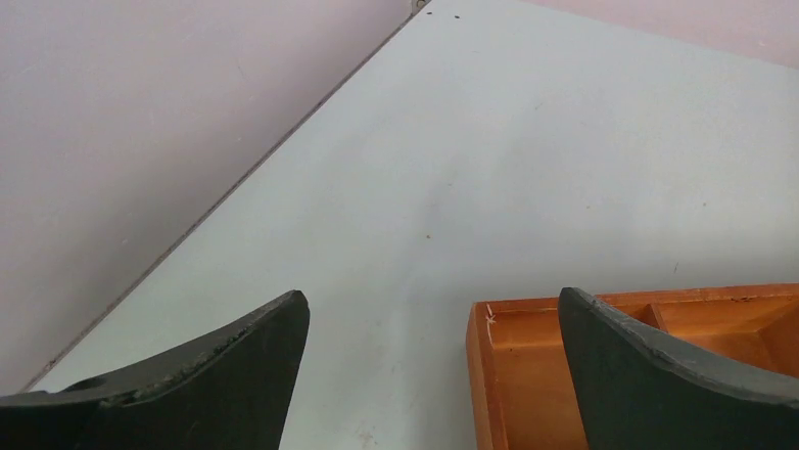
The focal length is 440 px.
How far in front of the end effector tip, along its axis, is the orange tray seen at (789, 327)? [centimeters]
3.2 centimeters
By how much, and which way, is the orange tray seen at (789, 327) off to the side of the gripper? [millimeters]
191 millimeters to the right
